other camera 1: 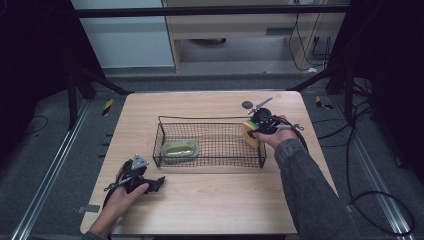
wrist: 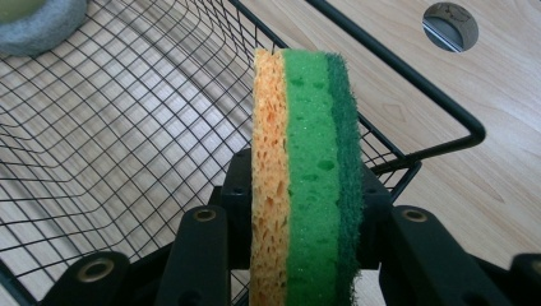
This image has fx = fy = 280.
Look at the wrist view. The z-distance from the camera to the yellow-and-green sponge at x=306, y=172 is 2.6 inches.
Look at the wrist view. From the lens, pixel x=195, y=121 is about 7.9 inches away.
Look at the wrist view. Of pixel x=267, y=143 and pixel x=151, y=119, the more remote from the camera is pixel x=151, y=119.
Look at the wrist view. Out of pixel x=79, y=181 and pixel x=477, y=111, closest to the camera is pixel x=79, y=181.
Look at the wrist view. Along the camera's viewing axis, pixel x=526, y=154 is 8.4 inches out.
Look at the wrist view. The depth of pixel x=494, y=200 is 7.9 inches.
